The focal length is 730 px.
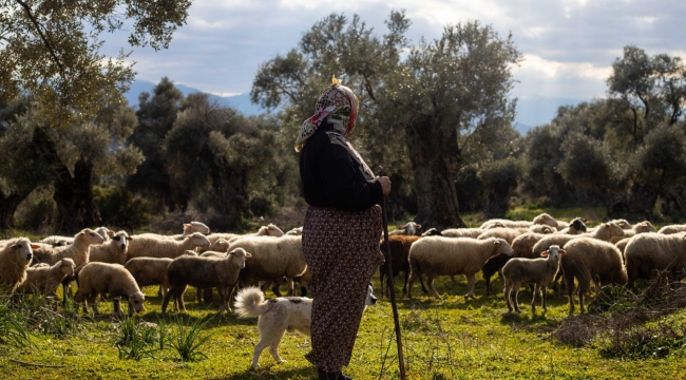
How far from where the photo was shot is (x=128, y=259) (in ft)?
51.9

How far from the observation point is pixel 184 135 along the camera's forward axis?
129 feet

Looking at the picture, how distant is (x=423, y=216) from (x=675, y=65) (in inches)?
800

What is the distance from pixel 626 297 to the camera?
35.1 feet

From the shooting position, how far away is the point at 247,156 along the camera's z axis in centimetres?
3794

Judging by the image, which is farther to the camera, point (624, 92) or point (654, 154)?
point (624, 92)

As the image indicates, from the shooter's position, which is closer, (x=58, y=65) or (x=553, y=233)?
(x=58, y=65)

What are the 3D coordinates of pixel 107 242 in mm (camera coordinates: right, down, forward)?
(-4938, 1094, 15203)

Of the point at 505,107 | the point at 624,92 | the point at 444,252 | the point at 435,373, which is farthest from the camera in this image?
the point at 624,92

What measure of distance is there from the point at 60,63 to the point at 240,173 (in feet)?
90.1

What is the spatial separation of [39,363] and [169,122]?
45.8 meters

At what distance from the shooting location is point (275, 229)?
60.4 ft

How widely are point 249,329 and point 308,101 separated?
2019 cm

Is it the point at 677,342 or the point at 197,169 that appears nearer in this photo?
the point at 677,342

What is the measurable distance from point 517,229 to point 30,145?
19920 millimetres

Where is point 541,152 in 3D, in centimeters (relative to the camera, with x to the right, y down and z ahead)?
(1510, -284, 5512)

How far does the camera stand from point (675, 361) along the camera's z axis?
7.41 m

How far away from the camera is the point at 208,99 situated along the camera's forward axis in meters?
43.1

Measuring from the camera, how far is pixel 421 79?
27172mm

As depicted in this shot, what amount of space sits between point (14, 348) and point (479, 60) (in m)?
22.6

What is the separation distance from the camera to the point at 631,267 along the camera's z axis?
13305 mm

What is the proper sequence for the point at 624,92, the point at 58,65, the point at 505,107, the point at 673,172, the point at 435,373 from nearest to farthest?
the point at 435,373 < the point at 58,65 < the point at 505,107 < the point at 673,172 < the point at 624,92

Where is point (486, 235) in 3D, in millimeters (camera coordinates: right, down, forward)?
(3446, 1106, 17500)
